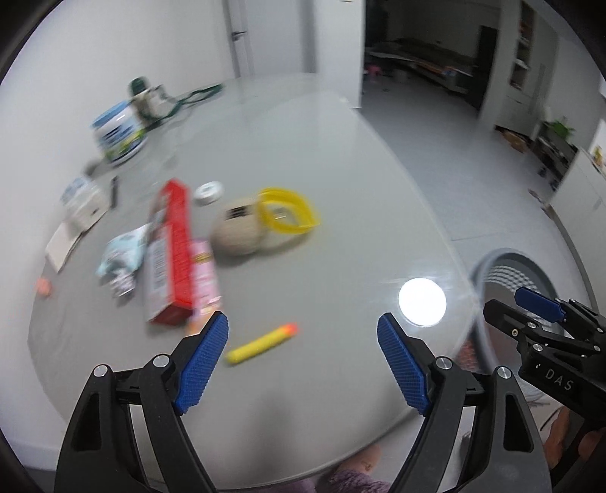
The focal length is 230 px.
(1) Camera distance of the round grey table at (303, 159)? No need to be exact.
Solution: About 15 inches
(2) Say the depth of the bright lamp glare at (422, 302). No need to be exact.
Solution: About 9 inches
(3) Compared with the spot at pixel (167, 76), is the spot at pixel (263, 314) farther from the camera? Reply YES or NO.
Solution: NO
